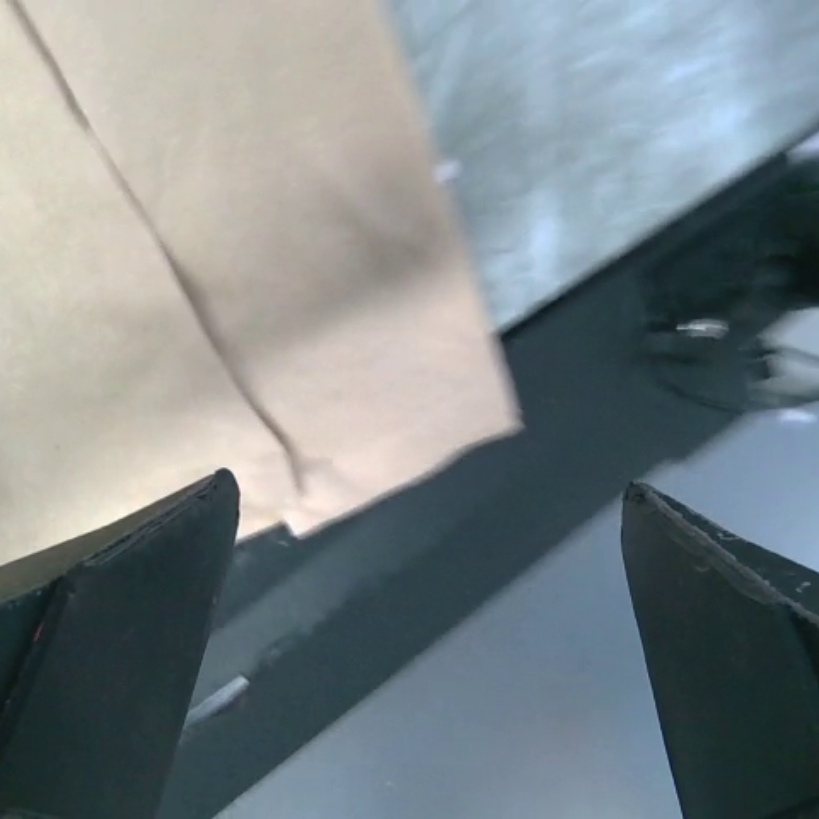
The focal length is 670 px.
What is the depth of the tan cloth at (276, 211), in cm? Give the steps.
True size ≈ 10.8 cm
Edge pixels: (178, 261), (426, 135)
Apparent size = √((426 − 178)² + (261 − 135)²) = 278 px
Distance = focal length × true size / apparent size = 670 × 10.8 / 278 = 26.0 cm
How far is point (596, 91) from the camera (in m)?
0.293
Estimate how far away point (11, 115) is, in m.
0.208
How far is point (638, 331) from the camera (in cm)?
33.9
